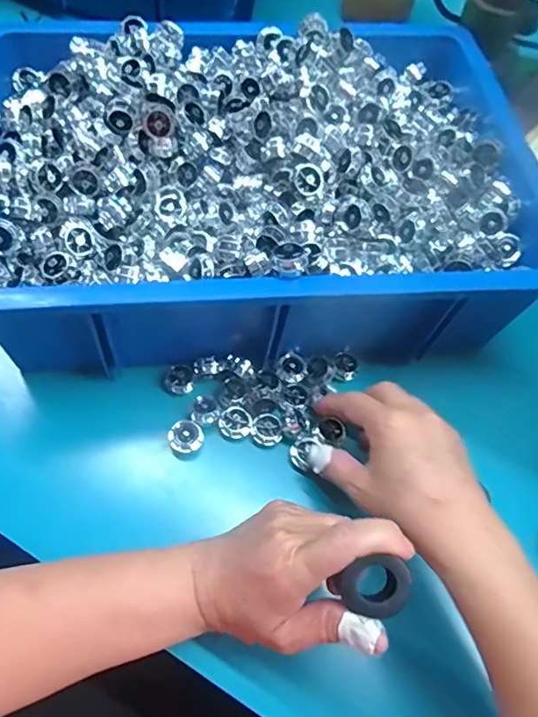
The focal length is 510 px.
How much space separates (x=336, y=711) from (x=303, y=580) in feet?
0.477

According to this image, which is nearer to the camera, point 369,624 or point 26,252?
point 369,624

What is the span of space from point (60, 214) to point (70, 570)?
26.9cm

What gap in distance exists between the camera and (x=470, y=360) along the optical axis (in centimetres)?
47.6

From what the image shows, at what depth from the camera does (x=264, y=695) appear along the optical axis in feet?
1.061

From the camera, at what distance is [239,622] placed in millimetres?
279

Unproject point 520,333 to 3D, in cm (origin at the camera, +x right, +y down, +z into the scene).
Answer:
(23.0, -2.0, 49.5)

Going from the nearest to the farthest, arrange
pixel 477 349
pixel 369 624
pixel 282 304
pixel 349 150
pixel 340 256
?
pixel 369 624
pixel 282 304
pixel 340 256
pixel 349 150
pixel 477 349

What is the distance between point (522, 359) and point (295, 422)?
0.230m

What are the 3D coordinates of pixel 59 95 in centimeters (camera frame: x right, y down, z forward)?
(-17.6, -21.7, 43.4)

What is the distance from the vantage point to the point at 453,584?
28.9 cm

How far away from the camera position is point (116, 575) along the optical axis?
0.297m

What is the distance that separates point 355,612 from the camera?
263mm

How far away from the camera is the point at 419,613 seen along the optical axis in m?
0.379

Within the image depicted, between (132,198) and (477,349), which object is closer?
(132,198)

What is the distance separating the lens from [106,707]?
0.498 metres

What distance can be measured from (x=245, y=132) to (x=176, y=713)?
55.2cm

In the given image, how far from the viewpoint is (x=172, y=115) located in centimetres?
42.4

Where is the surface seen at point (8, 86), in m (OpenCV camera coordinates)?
(-0.246, -0.254, 0.488)

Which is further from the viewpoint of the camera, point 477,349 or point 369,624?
point 477,349

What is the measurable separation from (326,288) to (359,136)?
0.158m

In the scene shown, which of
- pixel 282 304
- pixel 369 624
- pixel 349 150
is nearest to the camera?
pixel 369 624

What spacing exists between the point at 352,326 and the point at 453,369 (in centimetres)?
11.5
